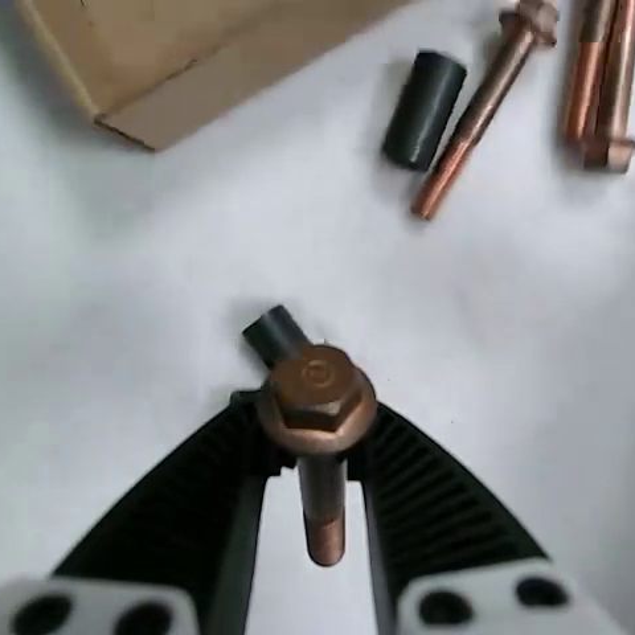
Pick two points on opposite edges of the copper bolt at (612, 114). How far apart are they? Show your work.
Physical span: about 4.7 cm
Opposite edges: (612, 25), (612, 171)
Apparent span = 171 - 25 = 146 px
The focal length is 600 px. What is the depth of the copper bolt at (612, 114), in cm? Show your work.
Depth = focal length * physical span / apparent span = 600 * 4.7 / 146 = 19.3 cm
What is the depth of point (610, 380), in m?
0.215
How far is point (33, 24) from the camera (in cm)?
15.9
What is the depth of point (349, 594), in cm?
22.4
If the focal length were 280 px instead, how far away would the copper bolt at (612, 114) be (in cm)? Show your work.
Depth = focal length * physical span / apparent span = 280 * 4.7 / 146 = 9.0 cm
